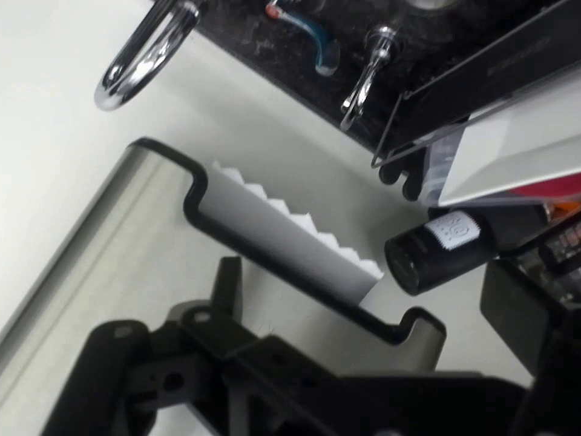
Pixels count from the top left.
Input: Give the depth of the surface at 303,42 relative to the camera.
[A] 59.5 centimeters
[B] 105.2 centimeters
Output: A
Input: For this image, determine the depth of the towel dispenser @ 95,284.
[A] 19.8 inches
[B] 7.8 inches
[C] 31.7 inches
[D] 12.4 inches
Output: D
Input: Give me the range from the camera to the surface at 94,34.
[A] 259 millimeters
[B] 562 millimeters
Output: B
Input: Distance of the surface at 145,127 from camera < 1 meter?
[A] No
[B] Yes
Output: B
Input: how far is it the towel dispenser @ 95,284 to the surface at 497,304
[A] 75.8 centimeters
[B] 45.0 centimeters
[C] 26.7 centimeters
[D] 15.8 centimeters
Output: C
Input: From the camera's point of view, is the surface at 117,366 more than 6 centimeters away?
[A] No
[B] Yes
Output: B
